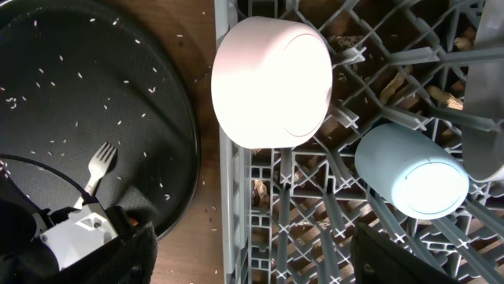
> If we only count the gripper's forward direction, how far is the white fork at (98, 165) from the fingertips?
The white fork at (98, 165): 23.5 cm.
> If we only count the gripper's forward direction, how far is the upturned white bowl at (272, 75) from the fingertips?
The upturned white bowl at (272, 75): 11.1 cm.
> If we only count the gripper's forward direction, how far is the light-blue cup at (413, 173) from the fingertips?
The light-blue cup at (413, 173): 9.8 cm.
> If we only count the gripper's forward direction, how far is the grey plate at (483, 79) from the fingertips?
The grey plate at (483, 79): 15.6 cm.
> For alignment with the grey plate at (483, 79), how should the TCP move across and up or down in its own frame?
The in-plane displacement from the gripper axis to the grey plate at (483, 79) amounts to 20.5 cm to the right and 2.8 cm up.
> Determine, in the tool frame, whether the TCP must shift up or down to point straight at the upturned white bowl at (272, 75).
Move the gripper up.
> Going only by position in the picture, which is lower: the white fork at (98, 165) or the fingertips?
The fingertips are lower in the picture.
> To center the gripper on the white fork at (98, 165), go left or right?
Hmm, left.
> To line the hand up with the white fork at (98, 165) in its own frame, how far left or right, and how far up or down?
The in-plane displacement from the gripper axis to the white fork at (98, 165) amounts to 21.2 cm to the left and 10.6 cm down.
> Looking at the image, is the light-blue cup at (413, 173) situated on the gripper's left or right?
Going by the photo, right.
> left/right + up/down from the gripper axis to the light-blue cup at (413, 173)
Move the gripper 12.7 cm to the right and 3.3 cm down.
